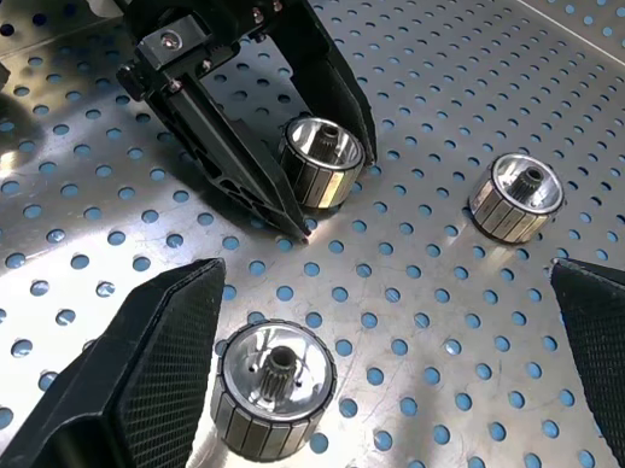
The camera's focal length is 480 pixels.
Looking through the camera, the point at column 4, row 339 is about 15 centimetres away.
Seen from the camera, the point at column 544, row 81 lies at a depth of 29 centimetres.
In camera coordinates, the point at column 88, row 202 has a depth of 19 centimetres.
Comparing the point at column 601, row 409 and the point at column 432, row 280, the more distant object is the point at column 432, row 280.
Between the point at column 501, row 253 and the point at column 12, row 349, the object deeper in the scene is the point at column 501, row 253.
